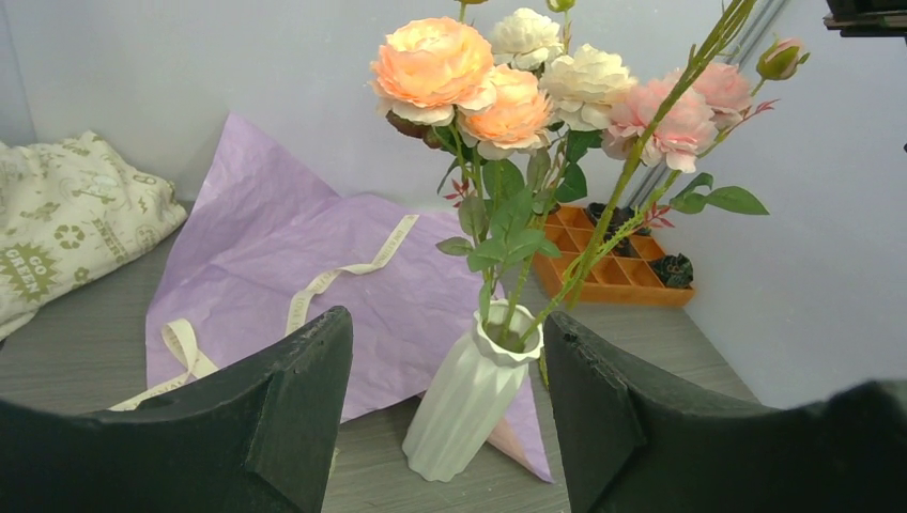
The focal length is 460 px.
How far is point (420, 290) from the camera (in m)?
0.764
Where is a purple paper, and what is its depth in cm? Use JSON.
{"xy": [272, 230], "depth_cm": 73.7}
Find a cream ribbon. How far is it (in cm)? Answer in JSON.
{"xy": [178, 331], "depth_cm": 54.7}
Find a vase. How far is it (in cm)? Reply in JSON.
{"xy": [482, 371], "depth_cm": 41.6}
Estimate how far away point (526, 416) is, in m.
0.642
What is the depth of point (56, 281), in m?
0.522
